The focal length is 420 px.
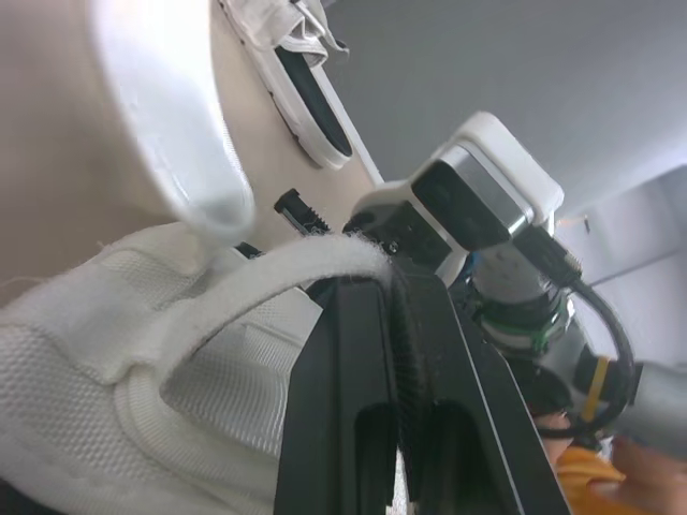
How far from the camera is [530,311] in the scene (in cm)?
30.6

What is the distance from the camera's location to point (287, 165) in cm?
36.9

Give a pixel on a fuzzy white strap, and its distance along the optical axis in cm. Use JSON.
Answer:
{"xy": [269, 275], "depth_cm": 7.5}

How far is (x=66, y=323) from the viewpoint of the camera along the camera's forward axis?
78 millimetres

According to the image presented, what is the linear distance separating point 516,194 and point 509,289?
0.156 meters

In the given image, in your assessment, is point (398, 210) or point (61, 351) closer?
point (61, 351)

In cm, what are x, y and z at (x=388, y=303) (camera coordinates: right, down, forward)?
(0.8, 0.8, 7.6)

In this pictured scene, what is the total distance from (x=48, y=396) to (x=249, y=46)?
1.236 feet

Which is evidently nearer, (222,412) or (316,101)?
(222,412)

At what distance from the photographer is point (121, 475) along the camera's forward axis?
0.264ft

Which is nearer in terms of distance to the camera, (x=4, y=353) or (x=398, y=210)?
(x=4, y=353)

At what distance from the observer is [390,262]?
82mm

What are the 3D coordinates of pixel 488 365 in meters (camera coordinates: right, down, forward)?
(0.023, 0.017, 0.066)

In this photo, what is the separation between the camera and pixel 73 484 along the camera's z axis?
0.246 feet

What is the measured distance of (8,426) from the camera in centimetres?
7.0

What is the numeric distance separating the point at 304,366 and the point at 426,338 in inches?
0.77

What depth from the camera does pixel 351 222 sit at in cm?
20.9
